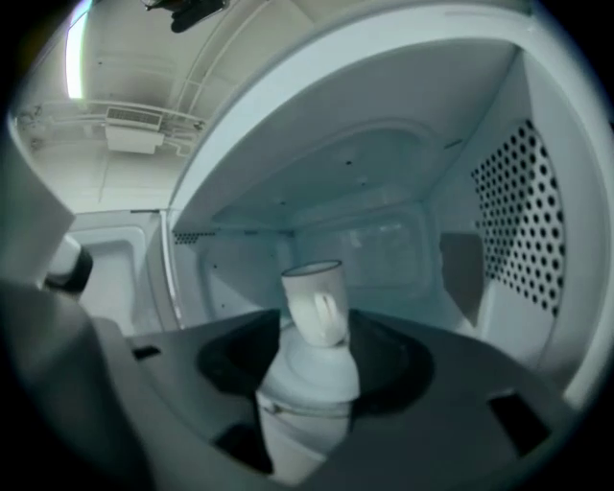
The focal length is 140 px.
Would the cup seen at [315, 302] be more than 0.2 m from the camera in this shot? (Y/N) N.
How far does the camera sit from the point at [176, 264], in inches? 5.5 in.
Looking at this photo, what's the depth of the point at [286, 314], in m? 0.260 m.
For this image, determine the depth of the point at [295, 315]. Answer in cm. 15.3 cm.
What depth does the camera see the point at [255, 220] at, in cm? 23.3 cm.
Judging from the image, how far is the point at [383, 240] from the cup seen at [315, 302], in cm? 18.2 cm.
